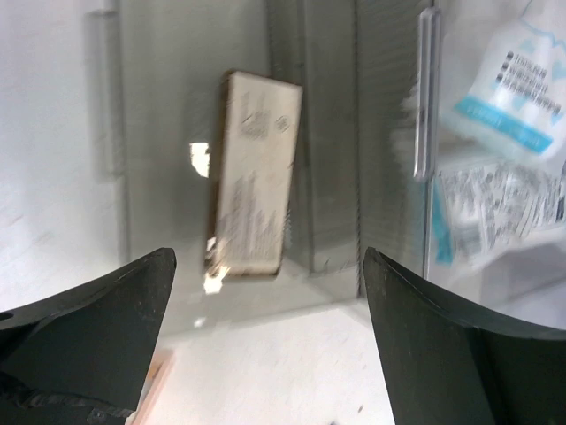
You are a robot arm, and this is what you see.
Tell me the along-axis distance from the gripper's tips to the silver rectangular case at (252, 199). 74 mm
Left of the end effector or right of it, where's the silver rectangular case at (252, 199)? Left
